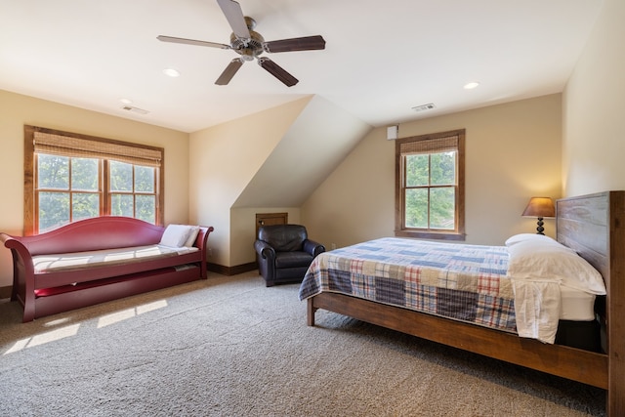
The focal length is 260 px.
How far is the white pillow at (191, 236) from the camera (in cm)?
423.8
